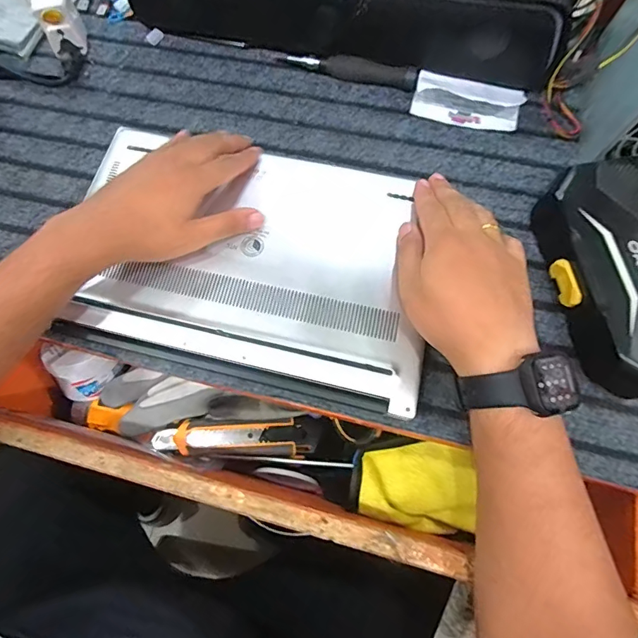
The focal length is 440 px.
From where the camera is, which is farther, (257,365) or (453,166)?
(453,166)

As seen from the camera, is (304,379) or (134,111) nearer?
(304,379)

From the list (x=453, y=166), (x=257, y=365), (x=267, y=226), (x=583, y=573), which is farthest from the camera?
(x=453, y=166)

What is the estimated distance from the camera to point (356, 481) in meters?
0.386

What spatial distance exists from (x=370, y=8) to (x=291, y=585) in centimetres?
59.0

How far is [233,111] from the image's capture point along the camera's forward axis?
1.446 feet

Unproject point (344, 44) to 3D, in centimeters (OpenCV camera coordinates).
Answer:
(2.4, -27.2, 43.4)

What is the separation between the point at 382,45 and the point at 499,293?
28.9 centimetres

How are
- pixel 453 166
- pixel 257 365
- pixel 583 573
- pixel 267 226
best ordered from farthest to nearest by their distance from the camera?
pixel 453 166, pixel 267 226, pixel 257 365, pixel 583 573

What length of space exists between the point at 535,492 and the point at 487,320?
0.104 m

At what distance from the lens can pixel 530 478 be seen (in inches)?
11.00

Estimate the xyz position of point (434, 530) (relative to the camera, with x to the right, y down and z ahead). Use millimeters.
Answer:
(97, 182, 407)

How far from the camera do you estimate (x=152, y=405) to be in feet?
1.461

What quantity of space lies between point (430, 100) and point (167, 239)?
0.991ft

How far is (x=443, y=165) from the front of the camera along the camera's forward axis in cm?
43.1

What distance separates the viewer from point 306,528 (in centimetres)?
33.3

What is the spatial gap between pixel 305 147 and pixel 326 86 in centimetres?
7.8

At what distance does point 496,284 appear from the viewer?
31.6cm

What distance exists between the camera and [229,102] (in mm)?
445

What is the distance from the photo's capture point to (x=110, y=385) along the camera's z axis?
0.457m

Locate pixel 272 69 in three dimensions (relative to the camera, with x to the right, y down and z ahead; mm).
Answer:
(-52, -267, 460)

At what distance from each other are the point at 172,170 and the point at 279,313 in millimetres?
141
